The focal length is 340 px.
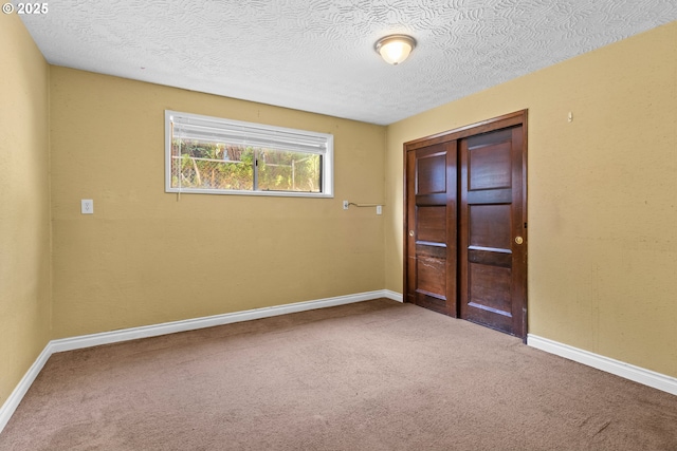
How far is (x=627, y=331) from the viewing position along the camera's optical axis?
2.38m

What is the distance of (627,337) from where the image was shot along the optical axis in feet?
7.80

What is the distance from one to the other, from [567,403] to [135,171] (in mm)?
3768

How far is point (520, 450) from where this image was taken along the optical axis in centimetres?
163

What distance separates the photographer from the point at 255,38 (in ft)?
7.77

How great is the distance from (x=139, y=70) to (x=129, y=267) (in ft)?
5.71

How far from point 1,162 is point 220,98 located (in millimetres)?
2014

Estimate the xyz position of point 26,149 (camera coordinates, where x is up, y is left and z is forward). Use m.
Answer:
(0.51, 2.10, 2.27)

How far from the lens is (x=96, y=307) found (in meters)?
2.96

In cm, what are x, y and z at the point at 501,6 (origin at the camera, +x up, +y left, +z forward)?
(131, -98, 202)

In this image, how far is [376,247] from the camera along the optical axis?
15.2ft

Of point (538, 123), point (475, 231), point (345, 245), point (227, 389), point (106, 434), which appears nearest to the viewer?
point (106, 434)

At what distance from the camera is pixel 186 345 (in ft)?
9.68

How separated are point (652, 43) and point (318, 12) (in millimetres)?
2223

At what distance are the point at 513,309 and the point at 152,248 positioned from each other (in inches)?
135

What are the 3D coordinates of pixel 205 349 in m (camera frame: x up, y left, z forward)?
(-1.06, 1.14, 2.88)

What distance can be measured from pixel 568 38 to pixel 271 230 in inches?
122

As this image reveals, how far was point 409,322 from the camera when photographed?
142 inches

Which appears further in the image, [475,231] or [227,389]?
[475,231]

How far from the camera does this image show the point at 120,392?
2.18 metres

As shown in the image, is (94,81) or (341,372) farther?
(94,81)

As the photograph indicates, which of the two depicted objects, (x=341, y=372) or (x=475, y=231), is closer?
(x=341, y=372)

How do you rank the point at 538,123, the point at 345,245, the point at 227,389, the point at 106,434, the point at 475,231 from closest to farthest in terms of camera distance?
the point at 106,434 < the point at 227,389 < the point at 538,123 < the point at 475,231 < the point at 345,245
